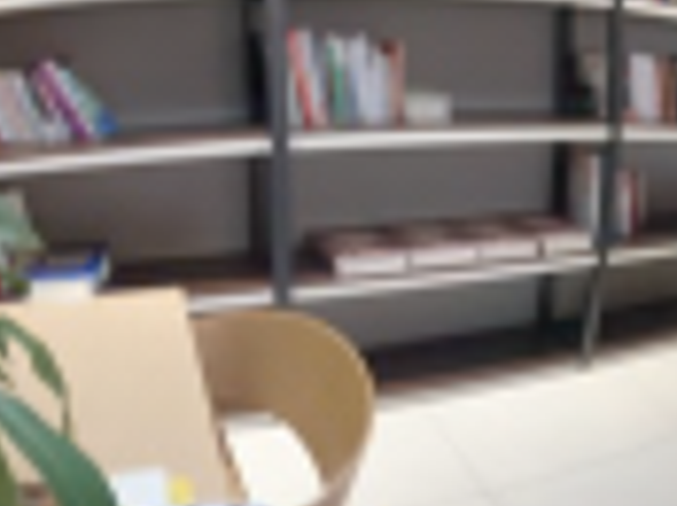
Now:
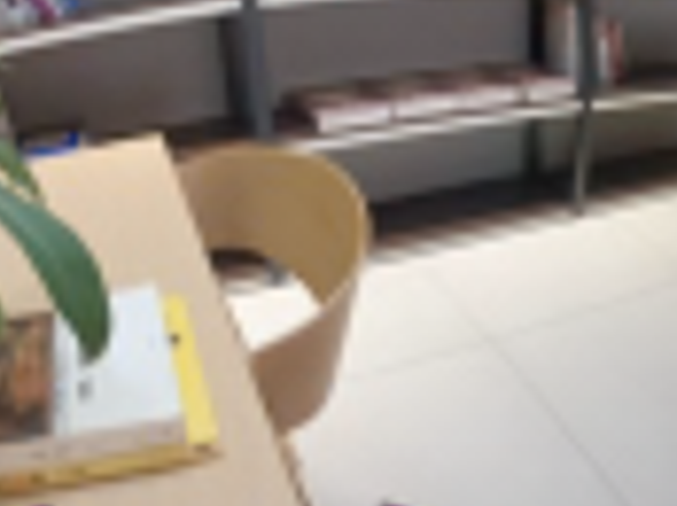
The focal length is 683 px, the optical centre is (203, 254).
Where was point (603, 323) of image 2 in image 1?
[600, 477]
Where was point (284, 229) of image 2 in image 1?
[293, 396]
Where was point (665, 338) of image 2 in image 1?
[660, 493]
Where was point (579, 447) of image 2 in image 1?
out of view
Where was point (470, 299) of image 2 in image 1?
[472, 449]
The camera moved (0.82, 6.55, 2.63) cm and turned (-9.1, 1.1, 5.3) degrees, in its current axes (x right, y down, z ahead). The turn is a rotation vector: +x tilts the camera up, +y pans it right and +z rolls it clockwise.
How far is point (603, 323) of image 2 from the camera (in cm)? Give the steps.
Match in image 1: (600, 477)
Lens distortion: too large to triangulate
Depth by eye ≈ 158.6 cm
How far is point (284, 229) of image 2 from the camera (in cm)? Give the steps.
Match in image 1: (293, 396)
Lens distortion: small
Without the rotation = (293, 396) rotated by (9.1, -1.1, -5.3) degrees = (286, 277)
Shift in y = 277 - 229 = 48 px
Pixels from centre = 277 - 254 = 23 px
Depth = (focal length · move down - pixels from centre · move ahead) / shift = (683 · 6.55 - 23 · 2.63) / 48 = (4473.65 - 60.49) / 48 = 4413.16 / 48 = 91.9 cm
